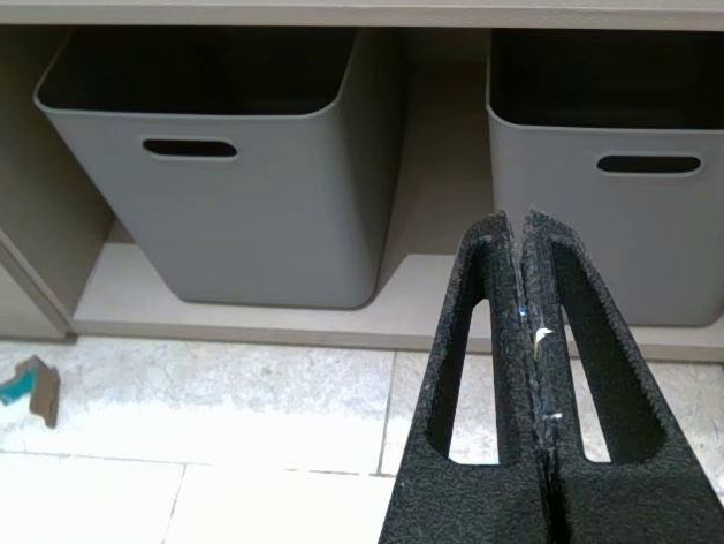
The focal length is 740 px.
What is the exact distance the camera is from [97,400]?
0.857m

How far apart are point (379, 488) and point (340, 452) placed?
5.7 centimetres

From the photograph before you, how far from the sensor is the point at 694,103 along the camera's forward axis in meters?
0.833

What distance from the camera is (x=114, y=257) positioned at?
923 mm

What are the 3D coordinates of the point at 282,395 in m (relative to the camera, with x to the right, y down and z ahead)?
(-0.083, 0.132, 0.830)

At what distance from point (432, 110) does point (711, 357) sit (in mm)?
483

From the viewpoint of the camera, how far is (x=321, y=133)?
60.7cm

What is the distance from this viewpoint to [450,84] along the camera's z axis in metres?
1.033

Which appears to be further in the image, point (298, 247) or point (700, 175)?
point (298, 247)

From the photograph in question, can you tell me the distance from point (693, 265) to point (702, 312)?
0.090 metres

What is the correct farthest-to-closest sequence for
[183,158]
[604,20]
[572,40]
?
[572,40] > [183,158] > [604,20]

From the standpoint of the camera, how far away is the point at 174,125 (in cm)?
62.0

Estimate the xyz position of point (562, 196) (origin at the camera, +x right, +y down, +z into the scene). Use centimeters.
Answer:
(16.9, -6.4, 61.6)

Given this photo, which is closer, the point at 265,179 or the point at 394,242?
the point at 265,179

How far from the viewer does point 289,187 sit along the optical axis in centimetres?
66.6

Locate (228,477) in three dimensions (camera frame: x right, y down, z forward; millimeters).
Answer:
(-132, 207, 785)

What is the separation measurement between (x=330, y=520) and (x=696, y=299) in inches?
16.69

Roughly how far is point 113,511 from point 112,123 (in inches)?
15.33

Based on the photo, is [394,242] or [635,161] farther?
[394,242]

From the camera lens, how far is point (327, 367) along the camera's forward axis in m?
0.844

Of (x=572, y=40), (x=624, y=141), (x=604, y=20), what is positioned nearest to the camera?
(x=604, y=20)

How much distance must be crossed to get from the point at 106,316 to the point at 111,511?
0.704 ft

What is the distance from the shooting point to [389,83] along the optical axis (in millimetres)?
810
